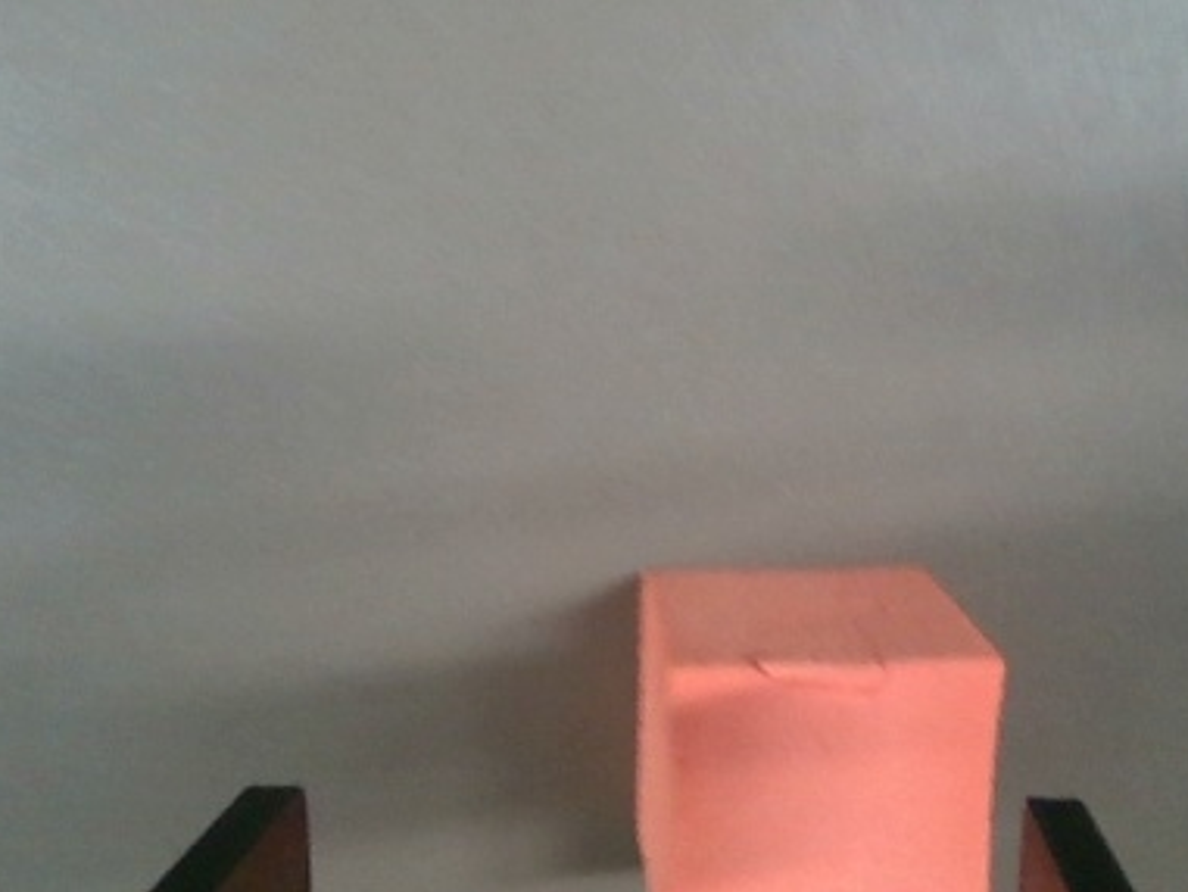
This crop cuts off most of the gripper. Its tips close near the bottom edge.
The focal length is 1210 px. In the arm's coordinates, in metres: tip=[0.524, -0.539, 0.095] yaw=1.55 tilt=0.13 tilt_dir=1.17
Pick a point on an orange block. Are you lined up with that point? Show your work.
Orange block: pixel (815, 765)
Going straight down, the gripper lands at: (645, 700)
Offset right in the image: about 0.028 m
Offset up in the image: about -0.006 m
Image right, in the arm's axes = (cos(yaw), sin(yaw)) = (cos(1.55), sin(1.55)) = (0.021, 1.000)
Image up, in the arm's axes = (-sin(yaw), cos(yaw)) = (-1.000, 0.021)
Move = offset right * image right + offset up * image up = 0.028 * (0.021, 1.000) + (-0.006) * (-1.000, 0.021) = (0.007, 0.028) m
Goal = tip + move = (0.524, -0.539) + (0.007, 0.028) = (0.531, -0.511) m
Distance to move = sqrt(0.007^2 + 0.028^2) = 0.029 m
Lined up (within 0.02 m)? 0.029 >= 0.02, so no
